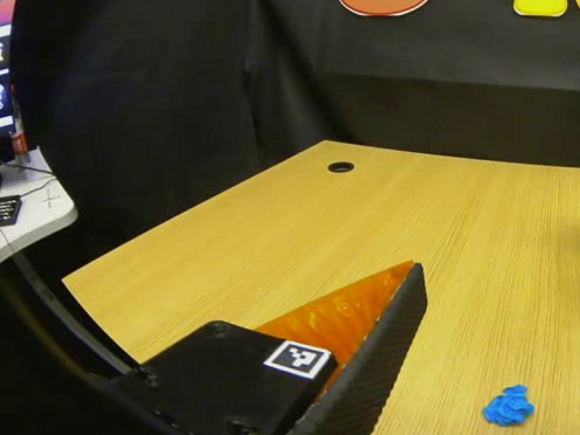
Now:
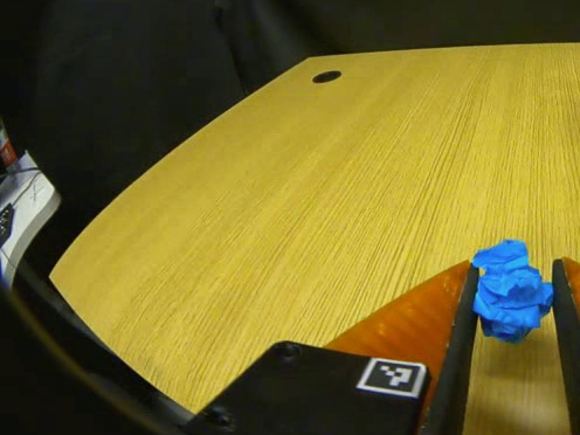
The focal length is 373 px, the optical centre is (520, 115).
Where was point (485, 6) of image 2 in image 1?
[490, 123]
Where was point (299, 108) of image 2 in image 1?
[314, 193]
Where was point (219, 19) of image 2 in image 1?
[249, 87]
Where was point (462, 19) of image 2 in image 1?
[468, 132]
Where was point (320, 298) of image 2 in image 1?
hidden
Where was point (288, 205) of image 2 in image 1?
[297, 277]
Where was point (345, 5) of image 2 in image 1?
[366, 102]
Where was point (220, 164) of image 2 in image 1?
[238, 228]
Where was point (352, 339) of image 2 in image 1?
on the gripper
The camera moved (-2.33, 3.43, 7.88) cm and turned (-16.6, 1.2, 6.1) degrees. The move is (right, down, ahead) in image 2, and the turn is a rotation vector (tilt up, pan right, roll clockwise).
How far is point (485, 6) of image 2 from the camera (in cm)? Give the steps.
Same point in image 1: (490, 123)
Lens distortion: too large to triangulate
Estimated depth ≈ 66.3 cm
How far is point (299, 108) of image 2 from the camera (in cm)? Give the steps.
Same point in image 1: (314, 193)
Lens distortion: too large to triangulate
Estimated depth ≈ 46.8 cm
